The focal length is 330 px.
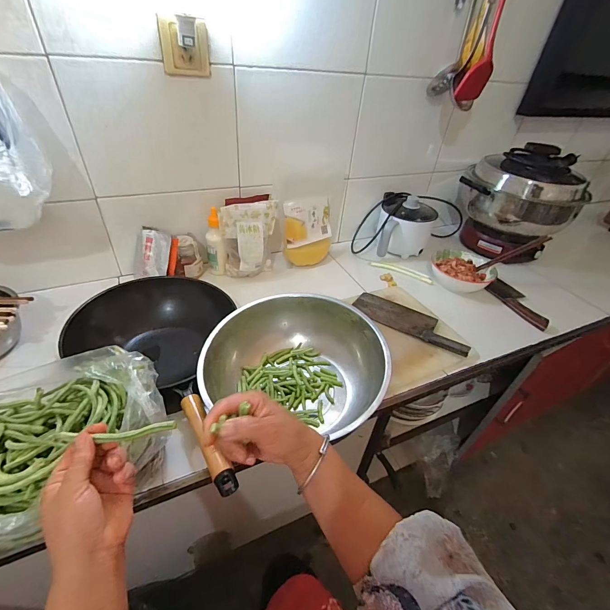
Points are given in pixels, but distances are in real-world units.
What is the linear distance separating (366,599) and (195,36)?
88.2cm

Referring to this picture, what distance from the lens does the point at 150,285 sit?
0.709 m

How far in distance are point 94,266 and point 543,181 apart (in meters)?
1.275

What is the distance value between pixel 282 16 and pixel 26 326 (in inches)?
33.04

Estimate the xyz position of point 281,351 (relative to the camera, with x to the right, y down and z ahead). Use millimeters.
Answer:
(-48, 96, 663)

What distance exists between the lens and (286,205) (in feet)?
2.862

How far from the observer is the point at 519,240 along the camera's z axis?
1.006 m

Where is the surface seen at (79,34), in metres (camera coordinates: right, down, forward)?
(-0.391, -0.466, 0.588)

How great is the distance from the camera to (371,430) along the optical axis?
2.673ft

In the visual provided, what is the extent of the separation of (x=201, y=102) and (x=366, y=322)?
592mm

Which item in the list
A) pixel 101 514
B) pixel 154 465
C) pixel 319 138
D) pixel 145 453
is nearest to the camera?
pixel 101 514

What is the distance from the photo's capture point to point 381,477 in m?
1.015

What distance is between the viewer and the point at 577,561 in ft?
3.476

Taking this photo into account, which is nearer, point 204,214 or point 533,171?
point 204,214

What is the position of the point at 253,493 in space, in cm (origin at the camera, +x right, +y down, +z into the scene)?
(-13.5, 48.9, 82.3)

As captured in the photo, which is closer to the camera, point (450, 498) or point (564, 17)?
point (564, 17)

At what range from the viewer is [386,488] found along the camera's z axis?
3.329 ft

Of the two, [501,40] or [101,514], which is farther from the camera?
[501,40]

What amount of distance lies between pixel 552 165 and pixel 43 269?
1346mm

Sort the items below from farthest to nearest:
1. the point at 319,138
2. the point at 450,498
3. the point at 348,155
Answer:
the point at 450,498 → the point at 348,155 → the point at 319,138

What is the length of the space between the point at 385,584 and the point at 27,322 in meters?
0.812

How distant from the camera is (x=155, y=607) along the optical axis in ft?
2.377

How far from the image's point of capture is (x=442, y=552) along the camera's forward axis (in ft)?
1.179
